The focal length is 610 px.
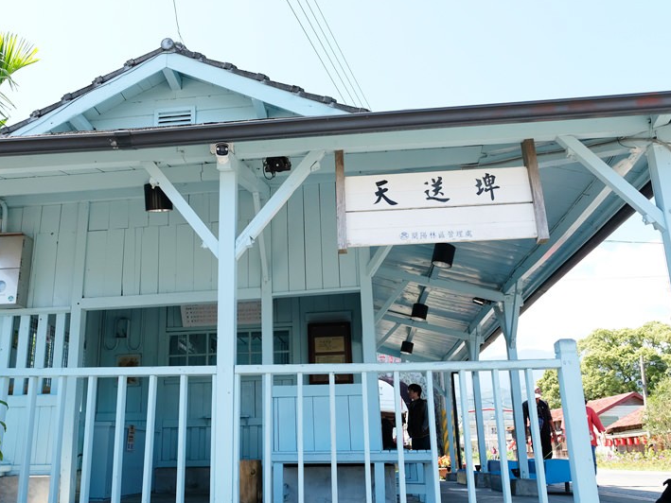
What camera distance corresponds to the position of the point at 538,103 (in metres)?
3.98

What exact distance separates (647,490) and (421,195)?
775 centimetres

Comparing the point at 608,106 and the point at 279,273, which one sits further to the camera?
the point at 279,273

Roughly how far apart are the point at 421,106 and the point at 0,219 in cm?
485

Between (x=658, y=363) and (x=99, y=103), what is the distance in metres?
53.0

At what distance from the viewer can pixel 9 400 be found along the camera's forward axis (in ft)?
19.1

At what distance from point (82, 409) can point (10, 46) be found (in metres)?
6.51

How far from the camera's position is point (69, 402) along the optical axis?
5654 millimetres

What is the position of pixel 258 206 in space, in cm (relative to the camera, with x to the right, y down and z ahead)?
(-72, -42, 565)

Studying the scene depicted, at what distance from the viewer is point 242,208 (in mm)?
6286

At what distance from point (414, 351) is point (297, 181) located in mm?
13159

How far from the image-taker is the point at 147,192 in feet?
17.6

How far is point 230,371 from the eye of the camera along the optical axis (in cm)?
379

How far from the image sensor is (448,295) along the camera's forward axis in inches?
384

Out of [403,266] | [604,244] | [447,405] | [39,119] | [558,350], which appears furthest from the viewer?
[447,405]

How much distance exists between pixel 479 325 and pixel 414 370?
753 cm

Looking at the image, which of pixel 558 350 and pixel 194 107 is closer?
pixel 558 350

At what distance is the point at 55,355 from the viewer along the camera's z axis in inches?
235

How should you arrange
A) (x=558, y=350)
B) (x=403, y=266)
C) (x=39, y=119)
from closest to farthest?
(x=558, y=350)
(x=39, y=119)
(x=403, y=266)

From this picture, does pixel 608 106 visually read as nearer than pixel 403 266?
Yes

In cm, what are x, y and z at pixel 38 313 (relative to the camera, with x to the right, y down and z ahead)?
(-311, 65, 610)

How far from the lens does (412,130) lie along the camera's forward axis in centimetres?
418

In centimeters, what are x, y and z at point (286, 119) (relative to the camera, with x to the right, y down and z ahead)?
(-33, -87, 399)
